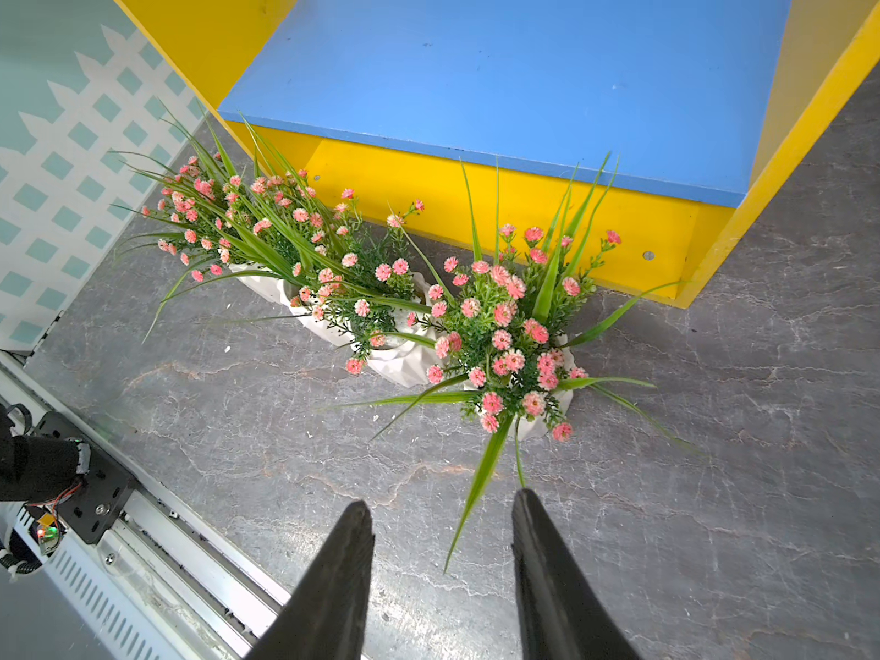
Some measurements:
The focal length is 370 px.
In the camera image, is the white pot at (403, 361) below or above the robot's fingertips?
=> above
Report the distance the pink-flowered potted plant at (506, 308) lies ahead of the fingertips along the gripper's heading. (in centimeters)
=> 9 cm
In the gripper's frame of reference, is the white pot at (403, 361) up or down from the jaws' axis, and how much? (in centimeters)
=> down by 8 cm
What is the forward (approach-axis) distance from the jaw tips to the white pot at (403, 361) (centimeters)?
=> 21 cm
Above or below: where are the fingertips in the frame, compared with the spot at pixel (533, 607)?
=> above
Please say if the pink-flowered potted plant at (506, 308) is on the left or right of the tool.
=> right
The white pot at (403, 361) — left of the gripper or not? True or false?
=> true
